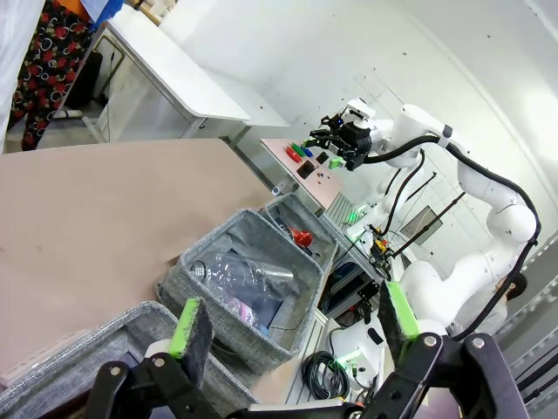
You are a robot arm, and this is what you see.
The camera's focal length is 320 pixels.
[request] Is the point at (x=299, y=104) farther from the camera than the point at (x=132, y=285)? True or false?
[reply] True.
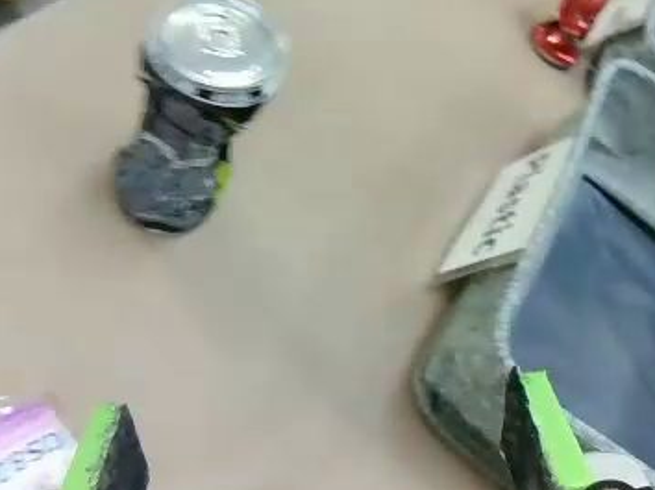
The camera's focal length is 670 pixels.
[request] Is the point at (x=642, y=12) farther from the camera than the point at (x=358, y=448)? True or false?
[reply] True.
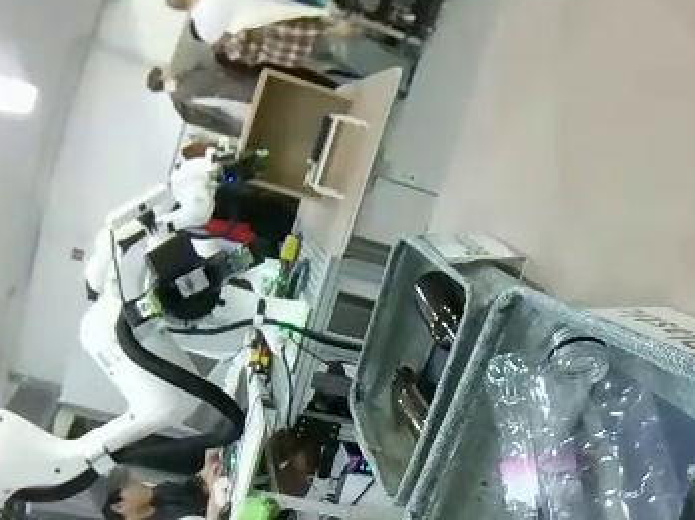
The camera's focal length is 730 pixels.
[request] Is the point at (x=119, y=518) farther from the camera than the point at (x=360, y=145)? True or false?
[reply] True.
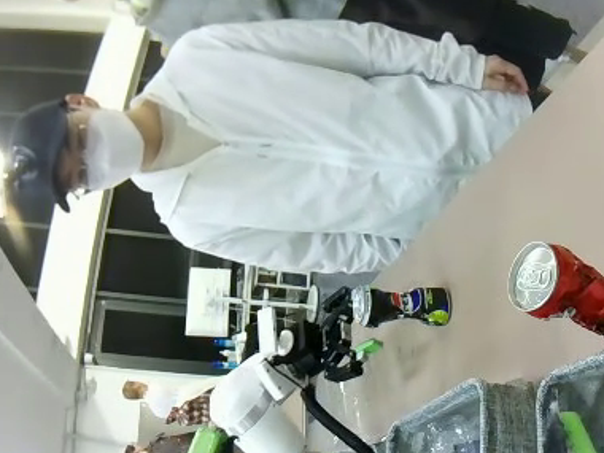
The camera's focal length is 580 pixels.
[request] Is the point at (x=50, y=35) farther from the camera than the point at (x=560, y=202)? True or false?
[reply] True.
